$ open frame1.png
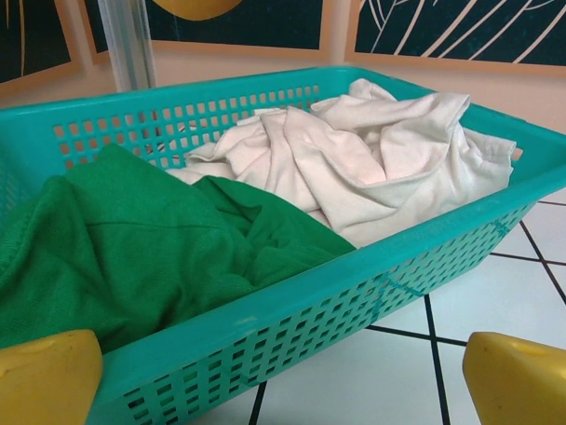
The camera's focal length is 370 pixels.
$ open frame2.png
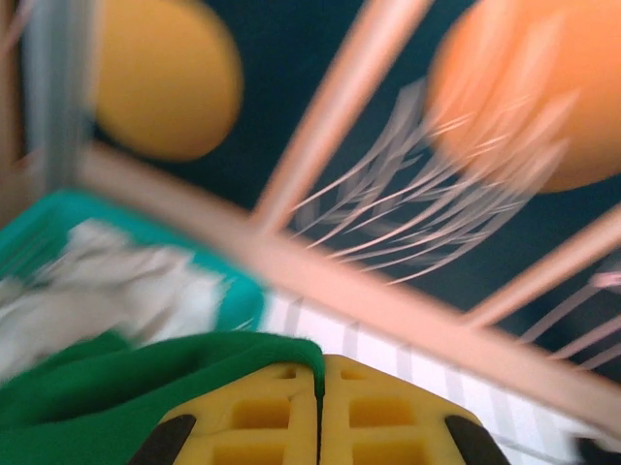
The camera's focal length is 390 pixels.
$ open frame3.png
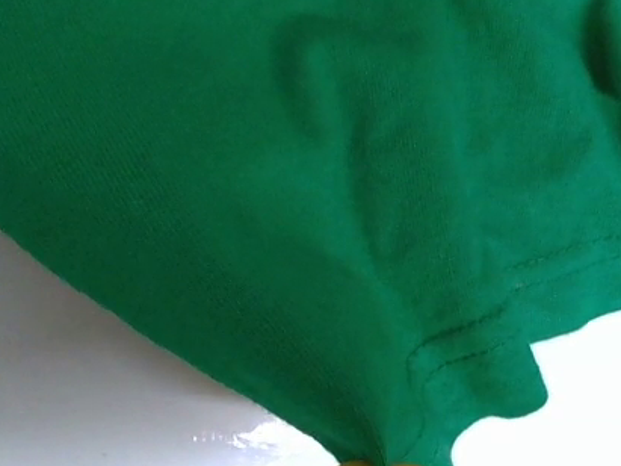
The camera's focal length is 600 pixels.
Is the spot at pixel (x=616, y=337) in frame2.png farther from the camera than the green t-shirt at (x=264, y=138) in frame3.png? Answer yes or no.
yes
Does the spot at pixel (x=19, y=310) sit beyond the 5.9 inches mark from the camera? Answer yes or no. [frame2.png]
yes
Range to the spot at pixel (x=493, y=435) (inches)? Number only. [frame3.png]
5.8
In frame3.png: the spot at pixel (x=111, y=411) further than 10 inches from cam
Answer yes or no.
no
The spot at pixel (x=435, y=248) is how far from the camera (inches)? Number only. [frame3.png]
5.2
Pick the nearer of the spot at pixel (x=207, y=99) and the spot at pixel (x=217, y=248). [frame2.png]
spot at pixel (x=207, y=99)
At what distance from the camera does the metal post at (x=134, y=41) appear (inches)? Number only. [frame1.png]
17.6
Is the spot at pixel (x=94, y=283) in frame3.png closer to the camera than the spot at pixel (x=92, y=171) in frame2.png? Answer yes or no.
yes
